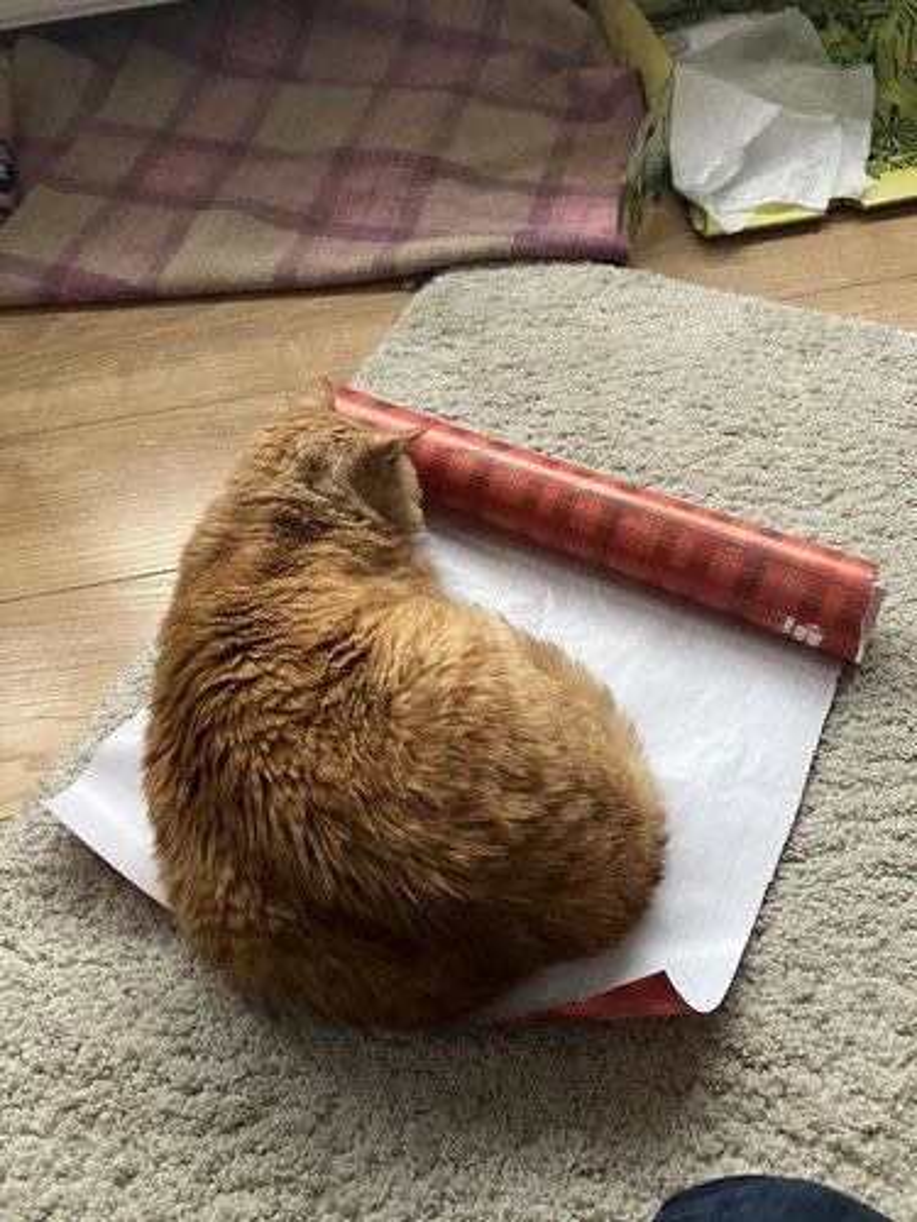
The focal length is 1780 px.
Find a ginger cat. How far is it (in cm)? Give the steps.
Position in the image: (375, 751)
Edges: (233, 477), (502, 991)
Apparent size = sqrt((502 - 233)^2 + (991 - 477)^2) = 580 px
Real size: about 44.0 cm
Distance = focal length * real size / apparent size = 1780 * 44.0 / 580 = 135.0 cm
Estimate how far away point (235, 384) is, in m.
1.940
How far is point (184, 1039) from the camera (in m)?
1.468
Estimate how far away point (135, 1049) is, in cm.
147.0
